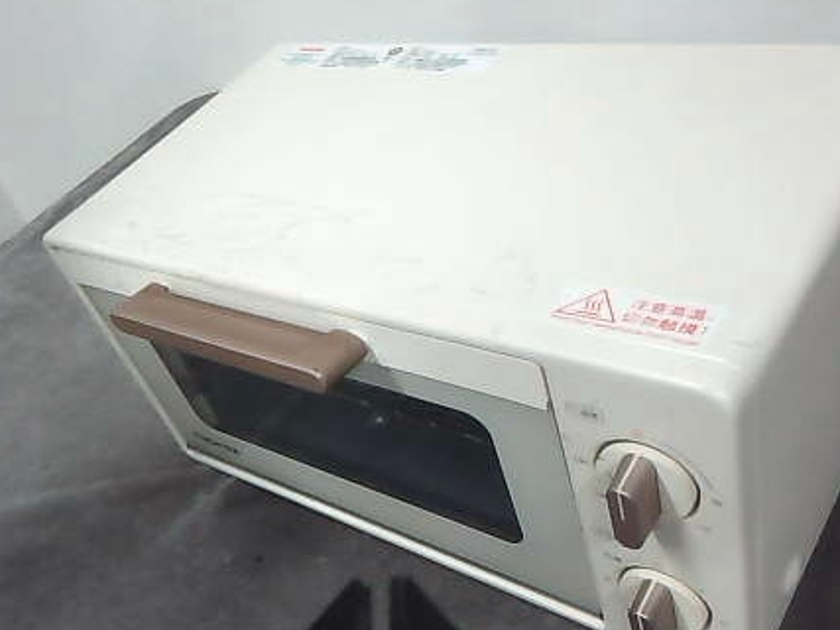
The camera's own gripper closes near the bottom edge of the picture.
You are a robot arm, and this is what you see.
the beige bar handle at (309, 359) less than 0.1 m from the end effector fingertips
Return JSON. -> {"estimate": false}
